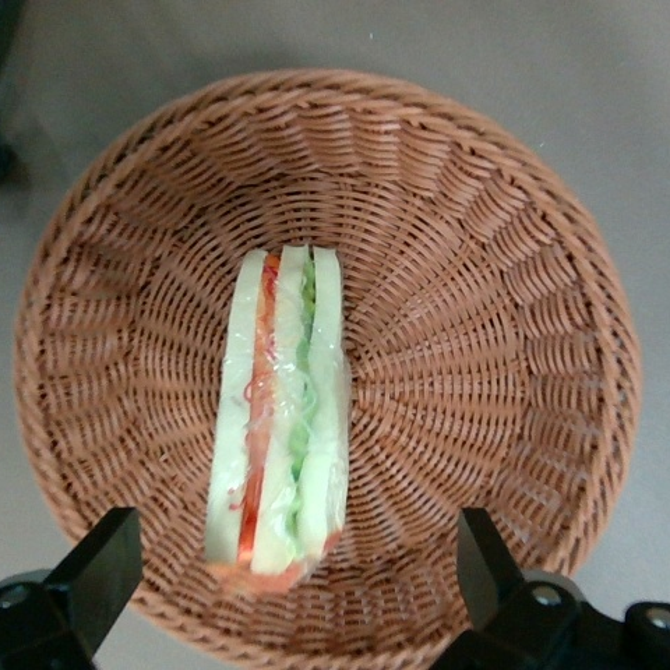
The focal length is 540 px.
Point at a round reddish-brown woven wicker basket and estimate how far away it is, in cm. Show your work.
Position in the image: (496, 279)
Edge pixels: (14, 369), (639, 369)
Span in the image = 639 − 14 = 625 px
Real span ≈ 29.1 cm
Distance = focal length × real span / span in the image = 540 × 29.1 / 625 = 25.1 cm
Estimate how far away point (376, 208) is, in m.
0.272
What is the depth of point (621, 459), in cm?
23.8
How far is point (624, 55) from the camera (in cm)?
26.4
